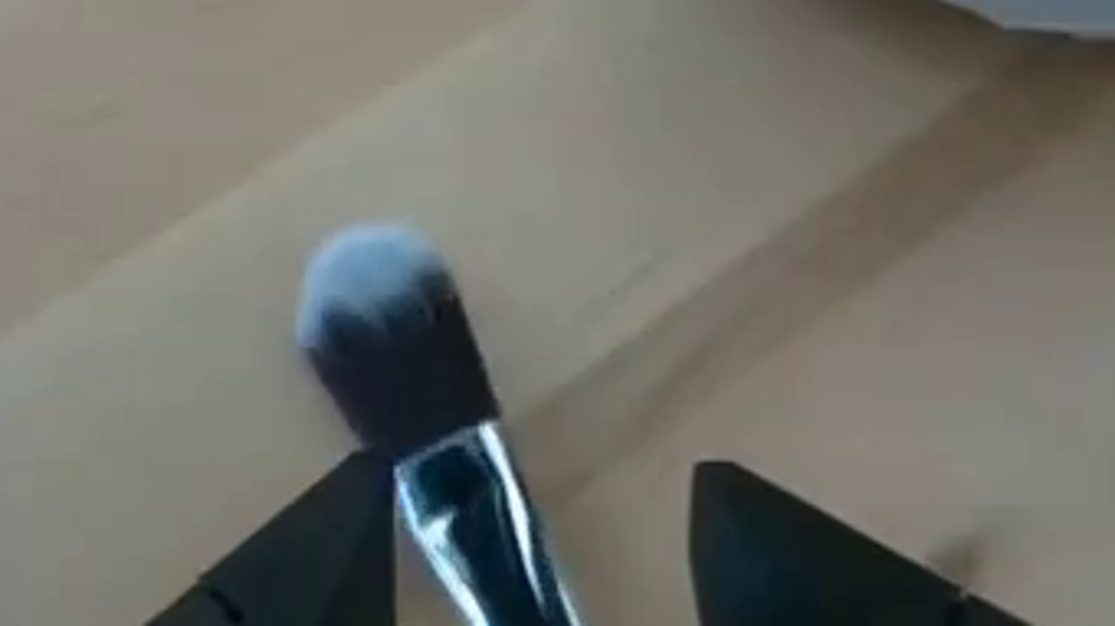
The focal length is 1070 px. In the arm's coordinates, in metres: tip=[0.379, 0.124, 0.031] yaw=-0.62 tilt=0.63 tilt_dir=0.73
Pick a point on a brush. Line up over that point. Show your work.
Brush: pixel (460, 535)
Going straight down, the gripper lands at: (537, 511)
Error right in the picture ≈ -0.008 m
Error up in the picture ≈ -0.002 m
Picture right, in the arm's axes = (cos(yaw), sin(yaw)) = (cos(-0.62), sin(-0.62)) = (0.814, -0.581)
Picture up, in the arm's axes = (-sin(yaw), cos(yaw)) = (0.581, 0.814)
Move = error right * picture right + error up * picture up = -0.008 * (0.814, -0.581) + (-0.002) * (0.581, 0.814) = (-0.008, 0.003) m
Target = tip + move = (0.379, 0.124) + (-0.008, 0.003) = (0.371, 0.127) m
Length of the move = sqrt((-0.008)^2 + 0.003^2) = 0.009 m
Already lined up (within 0.02 m)? 0.009 < 0.02, so yes
